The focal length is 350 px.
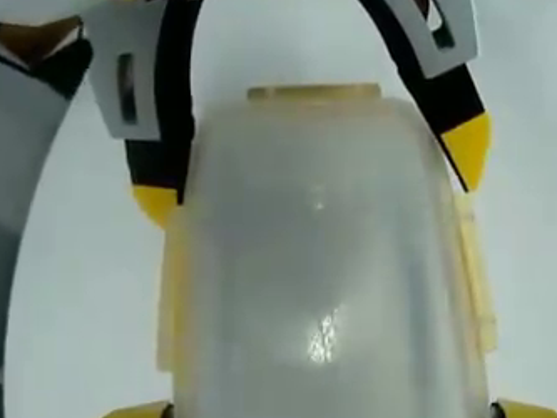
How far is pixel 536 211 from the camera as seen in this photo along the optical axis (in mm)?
196

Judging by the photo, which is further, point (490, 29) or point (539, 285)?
point (490, 29)

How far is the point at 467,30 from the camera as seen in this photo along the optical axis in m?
0.086

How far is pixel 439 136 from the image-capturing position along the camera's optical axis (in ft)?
0.369

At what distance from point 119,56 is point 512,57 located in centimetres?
34.6

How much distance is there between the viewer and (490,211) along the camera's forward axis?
0.655 feet

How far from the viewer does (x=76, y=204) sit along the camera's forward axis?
0.233 m

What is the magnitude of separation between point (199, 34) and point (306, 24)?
0.102 m

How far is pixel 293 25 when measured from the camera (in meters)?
0.302

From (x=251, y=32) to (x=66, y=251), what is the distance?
9.53 inches

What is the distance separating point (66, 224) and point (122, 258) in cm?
6.3

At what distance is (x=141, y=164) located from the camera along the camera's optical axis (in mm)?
132

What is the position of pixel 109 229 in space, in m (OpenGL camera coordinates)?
(-0.115, -0.012, -0.220)

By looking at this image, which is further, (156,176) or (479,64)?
(479,64)

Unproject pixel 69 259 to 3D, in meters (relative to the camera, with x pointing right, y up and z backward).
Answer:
(-0.147, -0.032, -0.213)

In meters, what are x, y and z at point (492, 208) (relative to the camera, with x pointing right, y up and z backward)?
(0.138, 0.003, -0.200)

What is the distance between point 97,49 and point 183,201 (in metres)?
0.075

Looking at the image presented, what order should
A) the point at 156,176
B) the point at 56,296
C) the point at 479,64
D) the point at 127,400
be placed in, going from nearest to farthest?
the point at 156,176 → the point at 127,400 → the point at 56,296 → the point at 479,64

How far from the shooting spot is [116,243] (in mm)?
215

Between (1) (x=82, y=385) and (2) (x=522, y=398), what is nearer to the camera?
(2) (x=522, y=398)

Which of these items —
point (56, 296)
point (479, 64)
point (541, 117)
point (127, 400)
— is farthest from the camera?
point (479, 64)

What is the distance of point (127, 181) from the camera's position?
0.236 metres

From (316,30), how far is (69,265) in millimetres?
279
